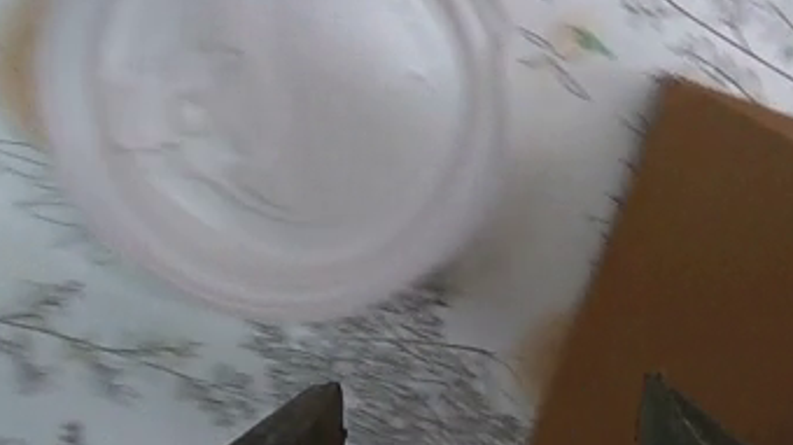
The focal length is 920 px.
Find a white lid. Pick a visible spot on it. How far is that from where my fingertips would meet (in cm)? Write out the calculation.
Where the fingertips would meet: pixel (489, 407), depth ~ 14.9 cm
White lid: pixel (271, 71), depth ~ 19.2 cm
Ahead = object depth - fingertip depth = 19.2 - 14.9 = 4.3 cm
Right of the fingertips ~ -4.6 cm
Down from the fingertips ~ -6.5 cm
Straight-line distance = sqrt(ahead**2 + right**2 + down**2) = sqrt(4.3**2 + (-4.6)**2 + (-6.5)**2) = 9.0 cm
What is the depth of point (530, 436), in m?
0.26
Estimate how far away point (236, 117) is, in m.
0.20
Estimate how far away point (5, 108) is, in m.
0.21
